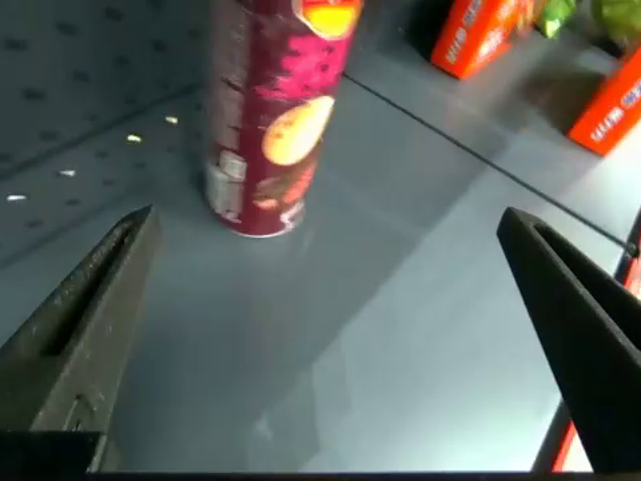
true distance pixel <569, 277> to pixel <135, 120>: 24 cm
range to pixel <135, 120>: 25 cm
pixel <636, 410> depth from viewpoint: 8 cm
